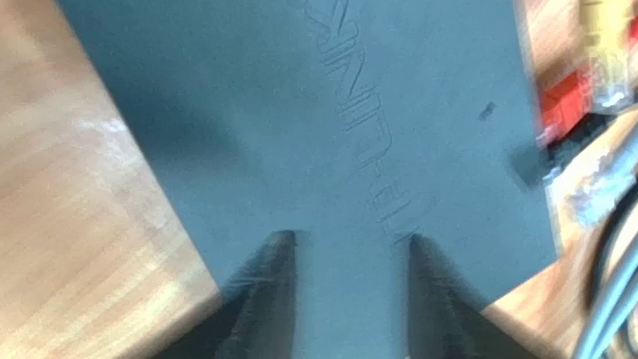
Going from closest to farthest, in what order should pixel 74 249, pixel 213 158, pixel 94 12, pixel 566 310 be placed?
pixel 94 12
pixel 213 158
pixel 74 249
pixel 566 310

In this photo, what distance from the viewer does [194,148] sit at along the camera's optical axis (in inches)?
6.43

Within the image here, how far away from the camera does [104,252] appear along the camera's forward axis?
195mm

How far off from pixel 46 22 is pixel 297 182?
6.6 centimetres

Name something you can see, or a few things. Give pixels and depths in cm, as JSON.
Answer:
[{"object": "dark plug", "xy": [580, 142], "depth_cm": 23.4}]

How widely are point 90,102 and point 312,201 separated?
5.7 cm

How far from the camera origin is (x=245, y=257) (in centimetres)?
18.3

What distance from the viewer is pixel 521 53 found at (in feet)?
0.622

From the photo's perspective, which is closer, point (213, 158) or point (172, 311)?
point (213, 158)

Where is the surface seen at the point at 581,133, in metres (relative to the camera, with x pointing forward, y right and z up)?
(0.233, 0.084, 0.015)

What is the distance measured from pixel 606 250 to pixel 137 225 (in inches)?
7.16

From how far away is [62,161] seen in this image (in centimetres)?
17.9

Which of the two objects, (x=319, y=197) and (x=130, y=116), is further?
(x=319, y=197)

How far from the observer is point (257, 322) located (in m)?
0.097

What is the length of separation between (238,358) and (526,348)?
3.5cm

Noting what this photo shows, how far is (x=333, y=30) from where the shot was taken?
6.45 inches

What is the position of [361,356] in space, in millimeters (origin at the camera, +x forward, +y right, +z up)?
(216, 13, -51)

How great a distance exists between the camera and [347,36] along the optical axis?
0.544ft
